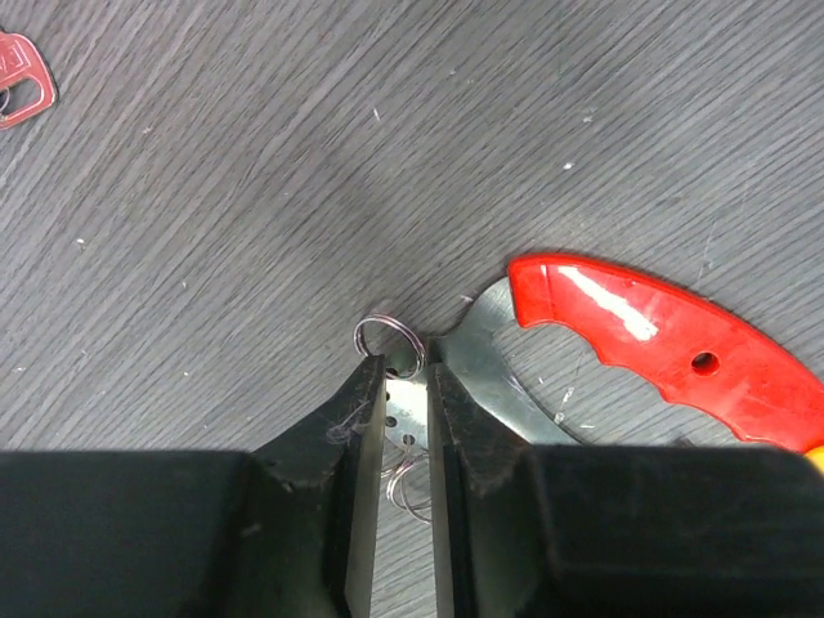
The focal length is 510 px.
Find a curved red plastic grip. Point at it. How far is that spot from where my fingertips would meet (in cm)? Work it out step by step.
Where the fingertips would meet: at (404, 368), depth ≈ 14.9 cm
Curved red plastic grip: at (708, 361), depth ≈ 14.0 cm
Ahead = object depth - fingertip depth = 14.0 - 14.9 = -0.9 cm
Right of the fingertips ≈ 8.5 cm
Down from the fingertips ≈ -0.3 cm
Straight-line distance = √(ahead² + right² + down²) = √((-0.9)² + 8.5² + (-0.3)²) = 8.6 cm
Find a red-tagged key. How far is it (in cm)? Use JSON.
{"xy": [21, 61], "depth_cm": 13.6}
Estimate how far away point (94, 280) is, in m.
0.162
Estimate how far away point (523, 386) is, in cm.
15.3
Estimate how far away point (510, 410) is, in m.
0.155
